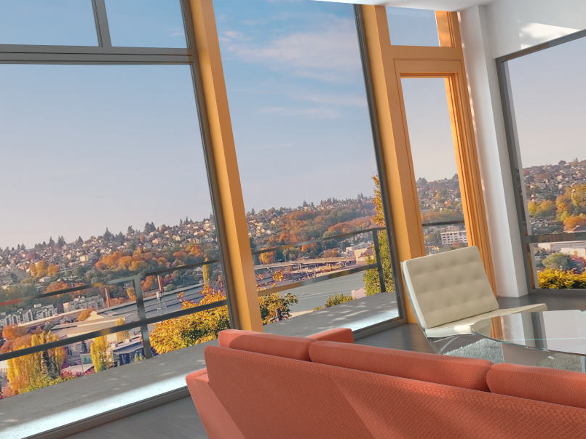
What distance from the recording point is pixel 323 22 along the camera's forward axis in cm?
617

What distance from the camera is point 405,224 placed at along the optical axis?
6.38 metres

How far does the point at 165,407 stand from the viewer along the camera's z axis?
4.77 meters

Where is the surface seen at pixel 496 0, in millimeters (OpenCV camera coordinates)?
(2134, -2299, 6878)

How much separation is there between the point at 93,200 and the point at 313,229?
6.77 feet

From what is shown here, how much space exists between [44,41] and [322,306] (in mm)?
3194

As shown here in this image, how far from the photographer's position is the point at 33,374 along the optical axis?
4.34 metres

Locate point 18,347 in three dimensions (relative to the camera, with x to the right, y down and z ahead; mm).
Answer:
(-1857, 869, 4298)

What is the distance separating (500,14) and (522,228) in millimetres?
2284

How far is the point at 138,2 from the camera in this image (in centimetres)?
503

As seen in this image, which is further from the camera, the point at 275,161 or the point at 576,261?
the point at 576,261

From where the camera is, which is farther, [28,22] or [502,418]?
[28,22]

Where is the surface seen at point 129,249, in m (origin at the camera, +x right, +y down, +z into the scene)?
(-1.23, 0.23, 4.83)

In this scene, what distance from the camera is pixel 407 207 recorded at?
640 cm

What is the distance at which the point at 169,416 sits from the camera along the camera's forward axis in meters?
4.53

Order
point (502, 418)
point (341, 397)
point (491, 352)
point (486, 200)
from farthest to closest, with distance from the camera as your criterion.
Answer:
1. point (486, 200)
2. point (491, 352)
3. point (341, 397)
4. point (502, 418)

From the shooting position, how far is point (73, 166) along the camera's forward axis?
4.62 metres

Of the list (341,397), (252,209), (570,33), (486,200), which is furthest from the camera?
(486,200)

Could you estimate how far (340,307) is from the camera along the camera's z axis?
604 cm

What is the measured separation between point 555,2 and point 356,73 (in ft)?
6.72

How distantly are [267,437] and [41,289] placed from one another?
97.7 inches

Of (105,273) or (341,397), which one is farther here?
(105,273)

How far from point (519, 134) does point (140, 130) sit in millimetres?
4130
